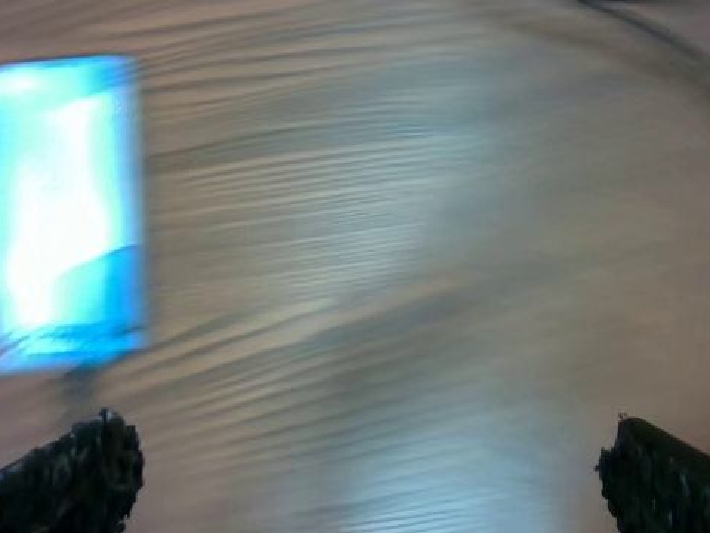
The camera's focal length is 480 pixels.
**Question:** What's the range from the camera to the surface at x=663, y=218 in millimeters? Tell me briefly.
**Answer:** Roughly 232 mm from the viewpoint.

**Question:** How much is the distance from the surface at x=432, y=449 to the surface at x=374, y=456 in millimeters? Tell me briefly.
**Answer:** Looks like 31 mm.

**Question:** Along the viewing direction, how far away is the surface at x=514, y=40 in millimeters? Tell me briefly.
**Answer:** Maybe 237 mm.

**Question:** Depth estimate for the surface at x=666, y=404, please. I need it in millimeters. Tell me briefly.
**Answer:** 235 mm or so.

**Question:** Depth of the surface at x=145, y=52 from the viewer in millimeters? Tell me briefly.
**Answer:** Around 257 mm.

